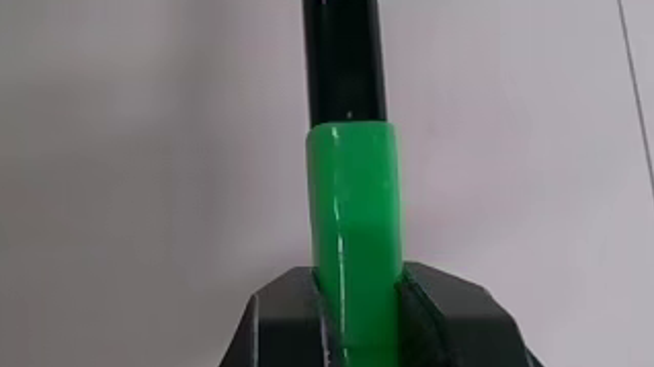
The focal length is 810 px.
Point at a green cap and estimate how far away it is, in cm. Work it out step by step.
Pixel: (355, 224)
Edges: (314, 263), (400, 259)
Span in the image = sqrt((400 - 314)^2 + (263 - 259)^2) = 86 px
True span ≈ 1.0 cm
Distance = focal length * true span / span in the image = 810 * 1.0 / 86 = 9.4 cm
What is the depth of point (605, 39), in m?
0.247
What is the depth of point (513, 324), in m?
0.076
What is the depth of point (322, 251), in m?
0.097
